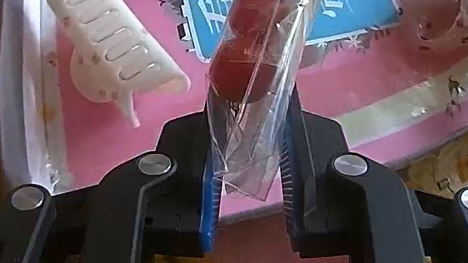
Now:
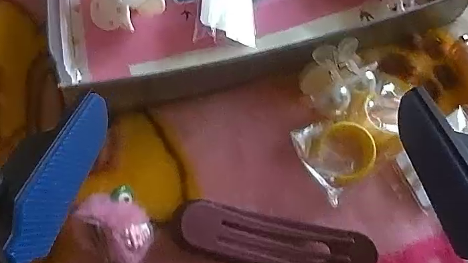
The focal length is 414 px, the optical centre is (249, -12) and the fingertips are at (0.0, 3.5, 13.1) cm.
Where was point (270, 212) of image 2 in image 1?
out of view
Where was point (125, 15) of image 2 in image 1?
[120, 87]
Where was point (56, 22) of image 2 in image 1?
[15, 85]
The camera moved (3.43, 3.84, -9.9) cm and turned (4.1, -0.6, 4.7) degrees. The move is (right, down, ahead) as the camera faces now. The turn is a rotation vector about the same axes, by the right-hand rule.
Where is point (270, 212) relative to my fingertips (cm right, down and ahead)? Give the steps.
In image 1: out of view, so can't triangulate
Depth ≈ 20.1 cm
Right of the camera ≈ 1.1 cm
Down from the camera ≈ 12.2 cm
From the fingertips = (right, down, depth) − fingertips = (1.1, 12.2, 20.1) − (0.0, 3.5, 13.1) = (1.1, 8.7, 7.0) cm
Would the fingertips close on that exact spot? no
